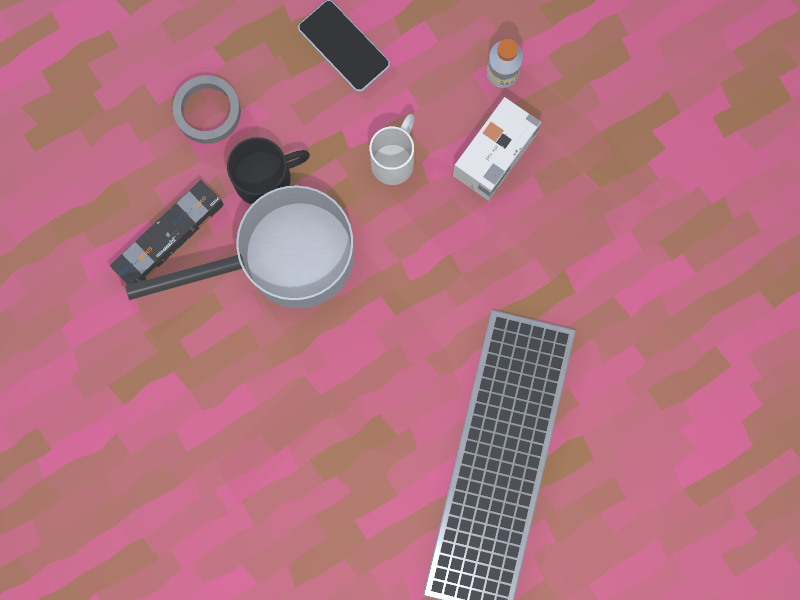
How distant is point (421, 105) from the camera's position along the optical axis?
7.002 ft

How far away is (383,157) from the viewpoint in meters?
2.117

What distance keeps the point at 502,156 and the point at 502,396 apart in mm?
357

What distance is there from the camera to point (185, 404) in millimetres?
2063

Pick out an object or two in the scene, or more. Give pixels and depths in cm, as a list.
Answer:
- phone [344, 46]: 214.1 cm

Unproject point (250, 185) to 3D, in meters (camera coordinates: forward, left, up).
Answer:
(2.111, 0.229, 0.175)

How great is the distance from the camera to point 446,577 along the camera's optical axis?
200.7 centimetres

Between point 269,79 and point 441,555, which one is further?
point 269,79

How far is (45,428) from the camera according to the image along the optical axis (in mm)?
2058

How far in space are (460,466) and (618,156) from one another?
1.755 feet

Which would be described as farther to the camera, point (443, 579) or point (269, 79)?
point (269, 79)

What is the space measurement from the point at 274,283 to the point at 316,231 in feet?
0.335

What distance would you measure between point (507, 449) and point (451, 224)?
0.352 m

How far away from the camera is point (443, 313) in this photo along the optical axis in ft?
6.833

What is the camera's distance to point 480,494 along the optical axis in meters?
2.026

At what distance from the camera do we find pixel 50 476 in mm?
2047

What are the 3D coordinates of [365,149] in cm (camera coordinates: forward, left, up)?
(212.4, 5.3, 23.2)
